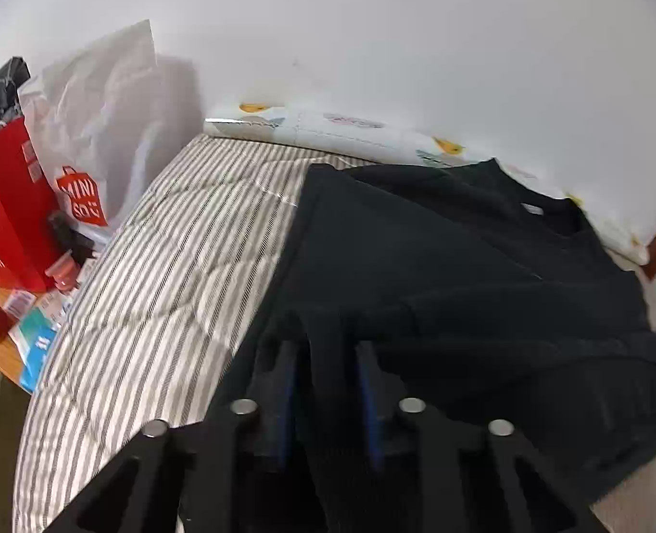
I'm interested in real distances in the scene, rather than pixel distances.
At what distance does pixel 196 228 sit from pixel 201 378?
5.02 inches

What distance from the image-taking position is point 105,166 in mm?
274

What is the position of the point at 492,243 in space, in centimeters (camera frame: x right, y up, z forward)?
(15.5, 2.2, 24.8)

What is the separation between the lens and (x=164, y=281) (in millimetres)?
189

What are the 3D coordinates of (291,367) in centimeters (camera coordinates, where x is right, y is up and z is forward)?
(-1.2, -3.4, 9.5)

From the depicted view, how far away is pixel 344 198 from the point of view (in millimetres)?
238

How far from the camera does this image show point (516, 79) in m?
0.28

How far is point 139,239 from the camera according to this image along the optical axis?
0.689 feet

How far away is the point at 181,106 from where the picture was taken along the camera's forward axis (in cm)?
32.4

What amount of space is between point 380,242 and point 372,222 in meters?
0.02

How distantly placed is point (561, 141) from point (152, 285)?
0.54 m

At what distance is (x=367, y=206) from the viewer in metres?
0.23

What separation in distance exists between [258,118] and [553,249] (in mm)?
380

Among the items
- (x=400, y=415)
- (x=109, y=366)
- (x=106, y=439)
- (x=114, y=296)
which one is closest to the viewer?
(x=400, y=415)

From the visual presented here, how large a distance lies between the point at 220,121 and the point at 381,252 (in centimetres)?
25.9

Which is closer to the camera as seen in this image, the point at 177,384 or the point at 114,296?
the point at 177,384

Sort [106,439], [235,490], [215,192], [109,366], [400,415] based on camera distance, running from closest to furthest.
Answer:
[235,490] → [400,415] → [106,439] → [109,366] → [215,192]

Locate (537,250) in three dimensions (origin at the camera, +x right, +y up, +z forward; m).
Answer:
(0.227, 0.019, 0.262)

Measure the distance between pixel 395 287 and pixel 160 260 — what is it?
17.3 centimetres

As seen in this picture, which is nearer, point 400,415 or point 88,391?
point 400,415

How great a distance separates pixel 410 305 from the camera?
0.546 feet

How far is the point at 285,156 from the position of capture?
32.2 centimetres

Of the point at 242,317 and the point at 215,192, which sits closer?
the point at 242,317
